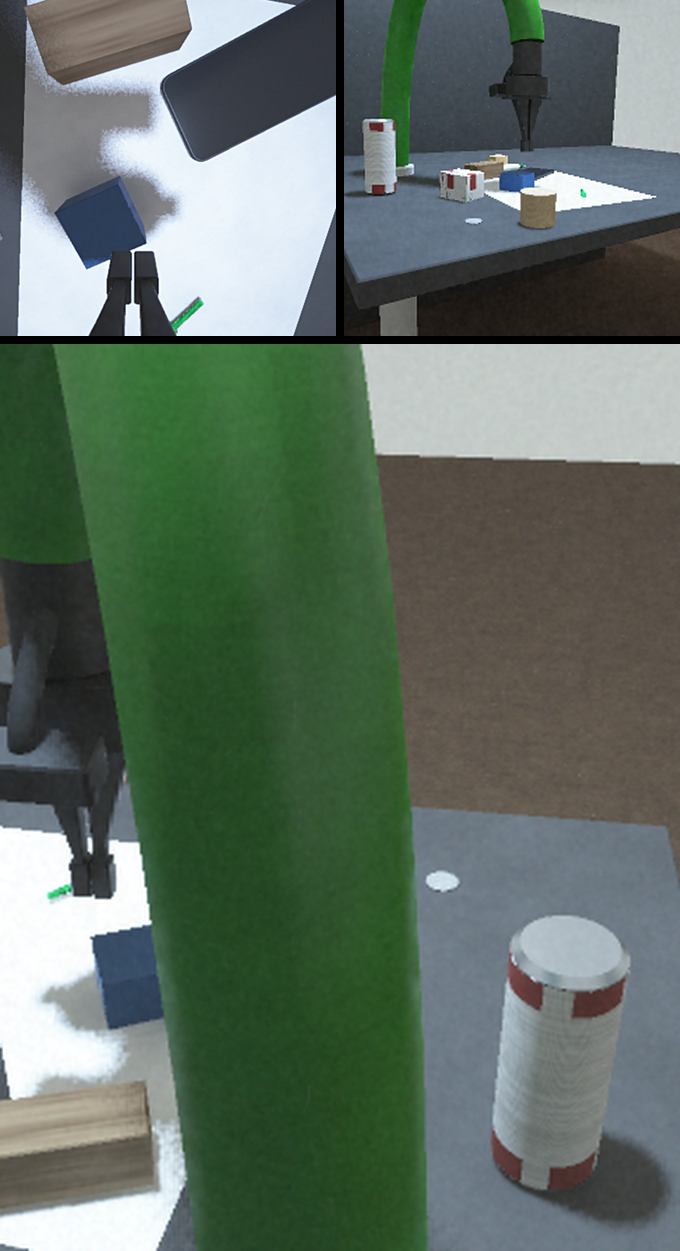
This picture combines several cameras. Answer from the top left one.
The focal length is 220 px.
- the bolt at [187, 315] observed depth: 8.1 inches
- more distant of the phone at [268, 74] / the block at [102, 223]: the phone
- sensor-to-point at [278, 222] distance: 8.4 inches
